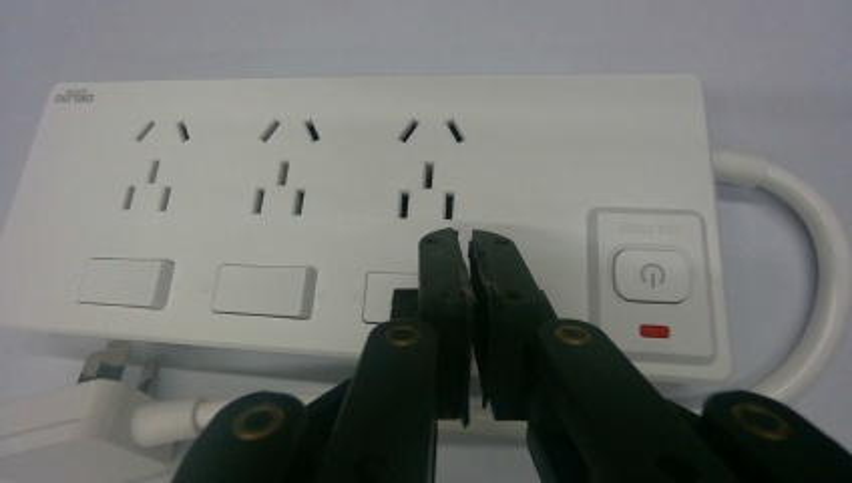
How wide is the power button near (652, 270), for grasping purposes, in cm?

1.8 centimeters.

